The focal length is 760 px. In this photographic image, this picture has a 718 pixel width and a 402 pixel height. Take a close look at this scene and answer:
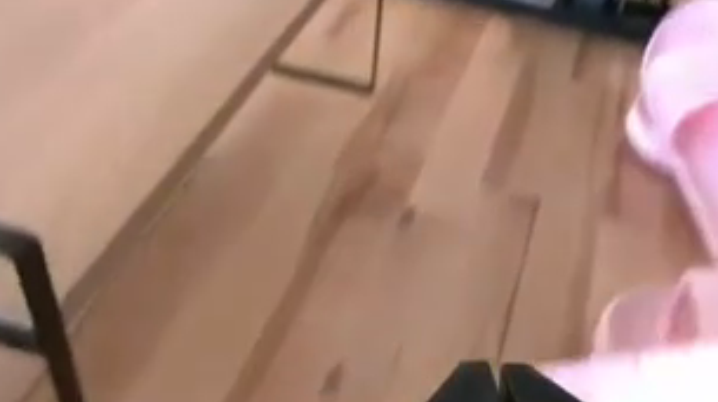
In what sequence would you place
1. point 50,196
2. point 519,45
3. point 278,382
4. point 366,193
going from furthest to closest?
point 519,45 → point 366,193 → point 278,382 → point 50,196

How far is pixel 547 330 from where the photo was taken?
0.41 metres

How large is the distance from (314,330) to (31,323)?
19.3cm

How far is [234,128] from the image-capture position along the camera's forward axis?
1.762ft

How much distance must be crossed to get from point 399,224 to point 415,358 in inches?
3.95

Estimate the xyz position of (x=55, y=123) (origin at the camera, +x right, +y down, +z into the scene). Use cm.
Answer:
(-11.0, -2.8, 29.2)

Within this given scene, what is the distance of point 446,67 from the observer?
1.978 feet

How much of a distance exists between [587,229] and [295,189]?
0.19 meters

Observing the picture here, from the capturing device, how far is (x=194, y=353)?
1.319 ft

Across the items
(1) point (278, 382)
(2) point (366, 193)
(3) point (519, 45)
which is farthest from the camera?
(3) point (519, 45)

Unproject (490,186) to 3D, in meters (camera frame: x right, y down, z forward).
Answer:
(0.088, -0.009, 0.501)

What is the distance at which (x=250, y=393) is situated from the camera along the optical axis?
15.13 inches

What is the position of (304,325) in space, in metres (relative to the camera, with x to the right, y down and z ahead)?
(-0.029, 0.068, 0.416)

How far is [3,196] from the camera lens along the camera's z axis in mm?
261

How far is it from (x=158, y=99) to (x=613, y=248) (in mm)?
286

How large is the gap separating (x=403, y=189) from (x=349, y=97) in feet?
0.34

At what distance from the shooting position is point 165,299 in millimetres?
427

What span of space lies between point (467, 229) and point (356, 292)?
85mm

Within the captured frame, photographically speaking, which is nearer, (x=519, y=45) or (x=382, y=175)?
(x=382, y=175)

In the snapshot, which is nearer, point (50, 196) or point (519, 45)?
point (50, 196)

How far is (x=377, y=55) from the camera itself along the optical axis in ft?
1.96

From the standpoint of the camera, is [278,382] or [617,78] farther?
[617,78]

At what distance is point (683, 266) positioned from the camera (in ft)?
1.48
